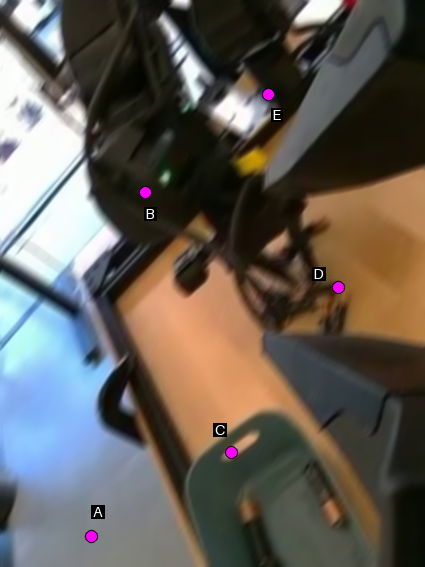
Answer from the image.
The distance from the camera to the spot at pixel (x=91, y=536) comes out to 161.8 centimeters.
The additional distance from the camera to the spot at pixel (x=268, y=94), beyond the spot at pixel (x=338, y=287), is 18.5 centimeters.
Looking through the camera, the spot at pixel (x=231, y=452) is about 38.9 centimeters away.
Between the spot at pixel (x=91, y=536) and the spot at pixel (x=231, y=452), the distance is 148.5 centimeters.
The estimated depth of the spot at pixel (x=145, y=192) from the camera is 35.5 centimeters.
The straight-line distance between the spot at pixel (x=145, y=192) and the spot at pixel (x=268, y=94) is 36.2 centimeters.
